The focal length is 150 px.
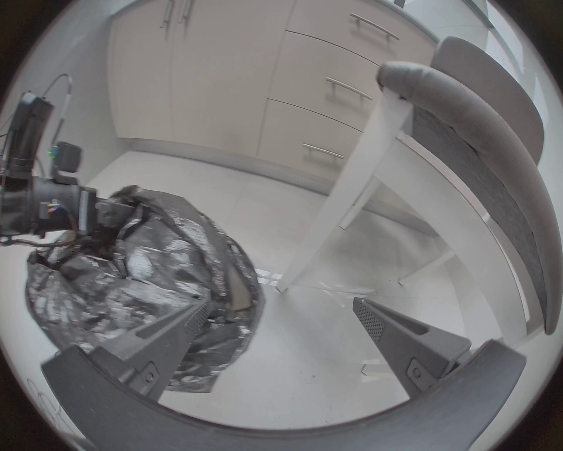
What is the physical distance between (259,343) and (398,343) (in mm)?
335

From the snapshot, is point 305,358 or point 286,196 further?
point 286,196

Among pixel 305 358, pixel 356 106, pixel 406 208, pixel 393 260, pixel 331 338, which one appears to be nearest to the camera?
pixel 305 358

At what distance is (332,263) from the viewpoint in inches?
18.58

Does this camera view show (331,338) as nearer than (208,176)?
Yes

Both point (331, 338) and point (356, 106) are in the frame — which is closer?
point (331, 338)

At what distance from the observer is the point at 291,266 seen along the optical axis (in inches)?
10.91

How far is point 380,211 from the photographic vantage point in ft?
2.396

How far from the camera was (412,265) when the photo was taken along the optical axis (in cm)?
56.7

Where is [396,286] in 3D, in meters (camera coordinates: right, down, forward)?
(0.439, 0.234, 0.472)

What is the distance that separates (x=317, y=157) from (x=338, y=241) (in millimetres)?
319

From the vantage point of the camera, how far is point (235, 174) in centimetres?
64.3

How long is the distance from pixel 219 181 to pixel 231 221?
217 mm

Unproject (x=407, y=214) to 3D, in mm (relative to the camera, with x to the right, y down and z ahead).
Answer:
(708, -59, 708)

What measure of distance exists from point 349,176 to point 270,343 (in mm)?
361

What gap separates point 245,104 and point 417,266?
1.004 m

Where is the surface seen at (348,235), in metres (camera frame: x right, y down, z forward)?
(0.269, 0.041, 0.579)

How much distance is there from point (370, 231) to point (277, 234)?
440 millimetres

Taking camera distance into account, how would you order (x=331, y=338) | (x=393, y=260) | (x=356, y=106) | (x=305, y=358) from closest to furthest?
(x=305, y=358), (x=331, y=338), (x=356, y=106), (x=393, y=260)

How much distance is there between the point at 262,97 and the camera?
0.391 meters

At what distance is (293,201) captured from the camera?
24.41 inches

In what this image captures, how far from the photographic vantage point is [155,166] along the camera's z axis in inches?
21.66

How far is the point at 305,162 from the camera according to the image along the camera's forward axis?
551 millimetres
